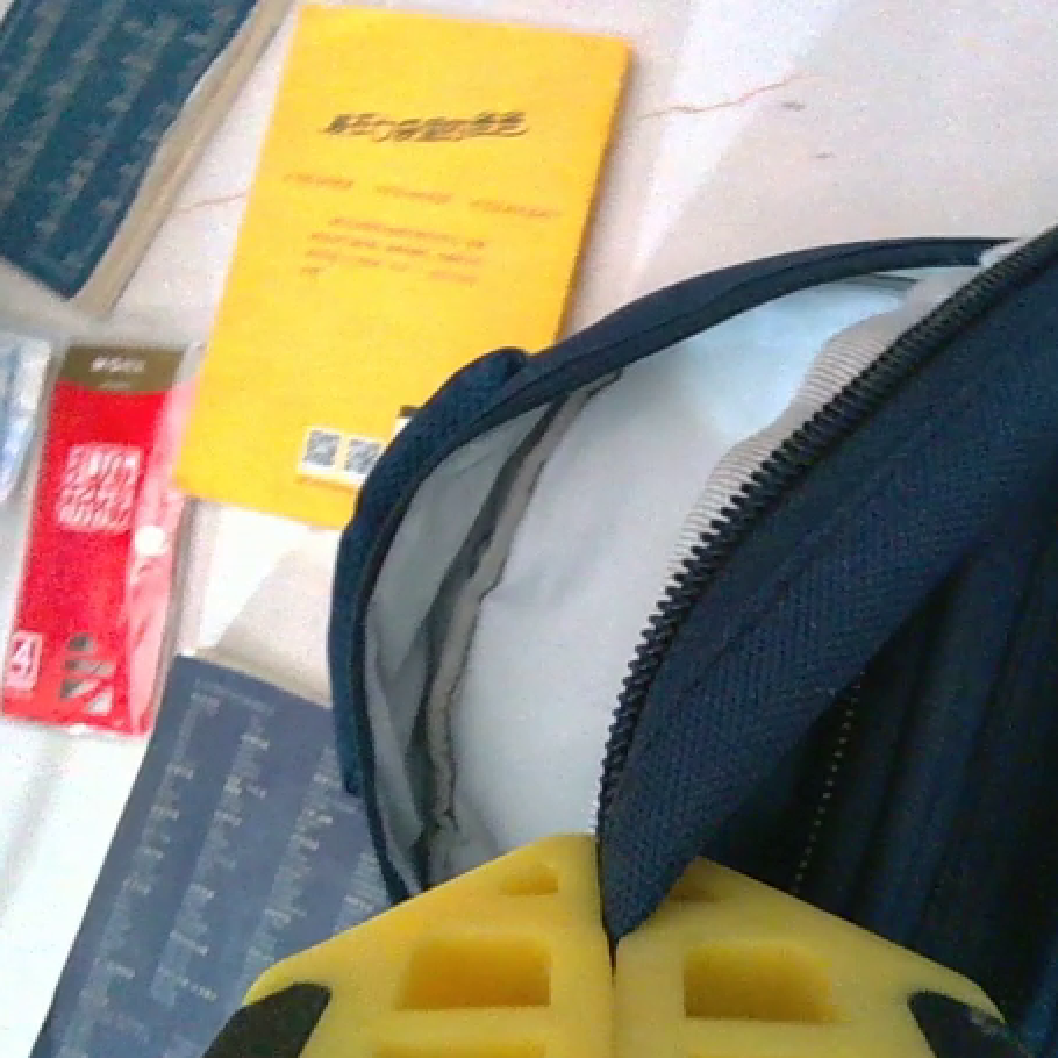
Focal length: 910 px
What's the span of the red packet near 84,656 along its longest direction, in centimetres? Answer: Looks like 16.3 centimetres.
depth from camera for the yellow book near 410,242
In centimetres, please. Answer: The depth is 35.4 centimetres.
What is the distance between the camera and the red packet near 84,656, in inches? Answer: That's 14.8 inches.
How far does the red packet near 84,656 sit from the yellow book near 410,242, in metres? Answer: Just about 0.217 metres.
